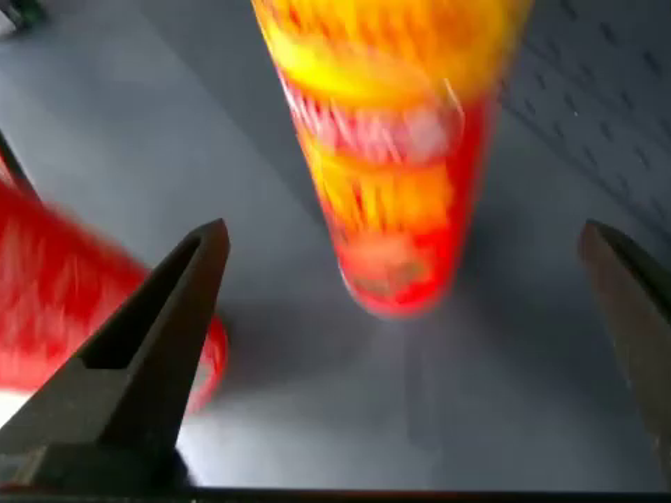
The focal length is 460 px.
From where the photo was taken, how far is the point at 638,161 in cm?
24.2

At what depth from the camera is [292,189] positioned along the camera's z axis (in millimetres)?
297

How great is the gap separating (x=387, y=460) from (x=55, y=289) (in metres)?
0.165

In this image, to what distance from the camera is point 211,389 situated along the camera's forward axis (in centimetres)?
24.8

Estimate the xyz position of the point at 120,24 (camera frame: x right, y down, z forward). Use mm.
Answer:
(-175, -186, 383)

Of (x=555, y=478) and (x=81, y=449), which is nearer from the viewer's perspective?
(x=81, y=449)

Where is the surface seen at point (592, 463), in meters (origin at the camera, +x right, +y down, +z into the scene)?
(0.124, 0.103, 0.213)

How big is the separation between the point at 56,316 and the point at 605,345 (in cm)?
24.6

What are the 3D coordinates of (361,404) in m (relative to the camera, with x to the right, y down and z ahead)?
(0.013, 0.080, 0.236)

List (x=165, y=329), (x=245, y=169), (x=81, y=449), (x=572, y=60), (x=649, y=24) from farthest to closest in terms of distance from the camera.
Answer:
(x=245, y=169)
(x=572, y=60)
(x=649, y=24)
(x=165, y=329)
(x=81, y=449)

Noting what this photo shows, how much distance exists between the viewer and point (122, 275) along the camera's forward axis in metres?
0.170

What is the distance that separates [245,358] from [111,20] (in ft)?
1.026

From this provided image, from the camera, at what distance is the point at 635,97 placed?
0.729ft

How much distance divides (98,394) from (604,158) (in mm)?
279

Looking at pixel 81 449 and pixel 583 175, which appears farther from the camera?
pixel 583 175

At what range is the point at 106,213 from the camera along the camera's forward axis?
1.000 feet

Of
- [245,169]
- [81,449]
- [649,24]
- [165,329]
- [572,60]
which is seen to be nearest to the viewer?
[81,449]

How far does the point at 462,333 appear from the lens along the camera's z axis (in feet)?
0.806

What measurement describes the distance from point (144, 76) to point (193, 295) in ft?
1.029

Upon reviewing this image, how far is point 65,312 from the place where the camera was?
144mm

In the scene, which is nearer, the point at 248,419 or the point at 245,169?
the point at 248,419

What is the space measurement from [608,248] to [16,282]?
0.500ft

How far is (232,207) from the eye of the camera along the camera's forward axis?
0.974ft
